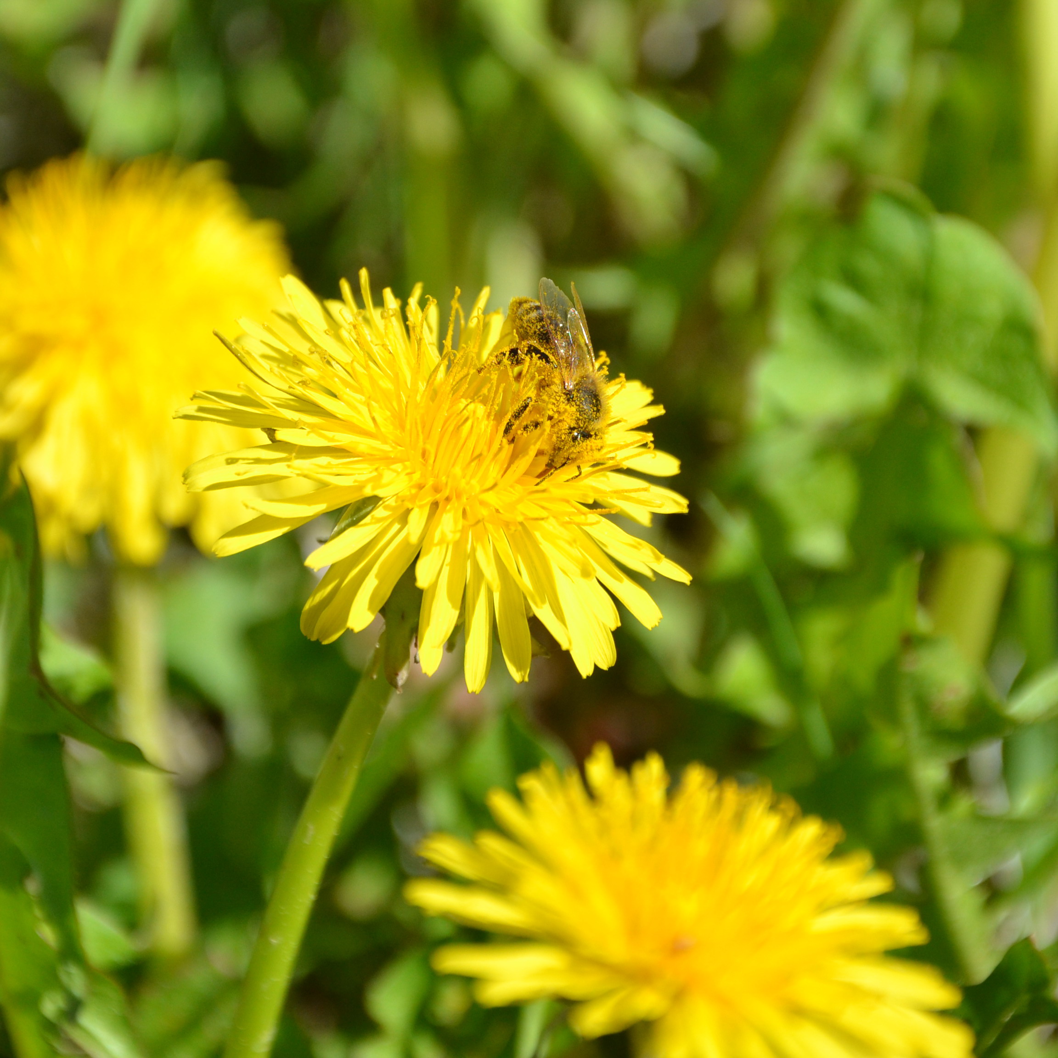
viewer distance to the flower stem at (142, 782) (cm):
14.9
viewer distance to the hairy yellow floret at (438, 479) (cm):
11.4
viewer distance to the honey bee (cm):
12.0
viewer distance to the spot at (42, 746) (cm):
11.8
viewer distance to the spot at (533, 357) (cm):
12.2
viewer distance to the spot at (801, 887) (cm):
11.7
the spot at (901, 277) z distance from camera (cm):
15.5
